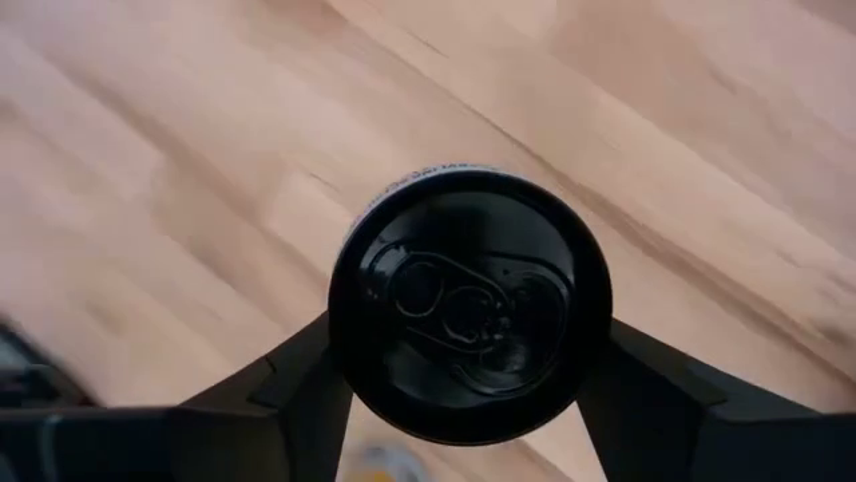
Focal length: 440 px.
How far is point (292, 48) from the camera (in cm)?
26.1
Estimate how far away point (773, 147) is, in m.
0.214
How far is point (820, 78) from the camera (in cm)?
20.7
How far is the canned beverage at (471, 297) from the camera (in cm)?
8.4
